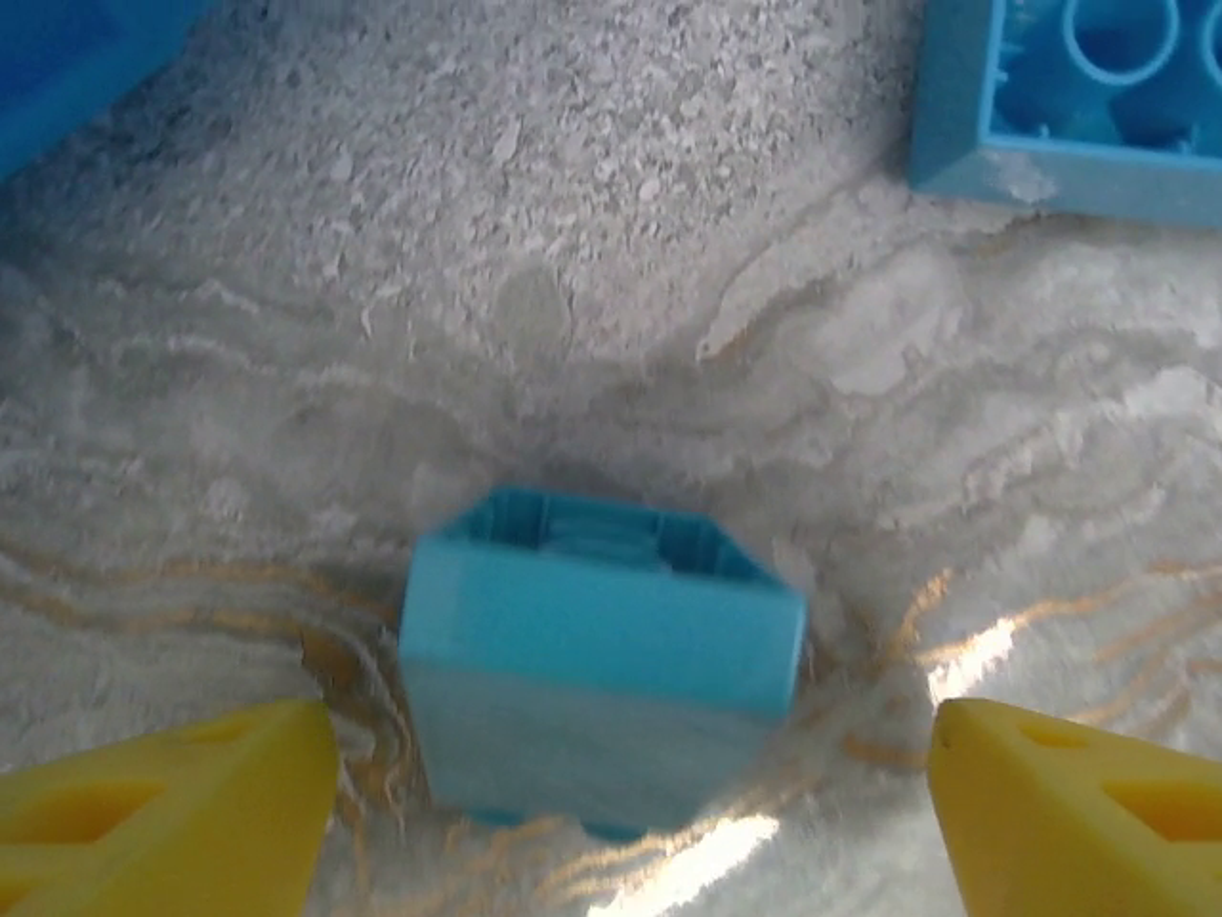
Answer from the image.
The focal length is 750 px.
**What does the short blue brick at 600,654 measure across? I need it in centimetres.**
That'd be about 3.1cm.

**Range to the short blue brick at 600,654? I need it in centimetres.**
It's 5.8cm away.

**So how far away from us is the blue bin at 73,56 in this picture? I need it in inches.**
It's 2.9in away.

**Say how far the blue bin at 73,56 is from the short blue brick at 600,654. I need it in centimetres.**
Close to 7.8cm.

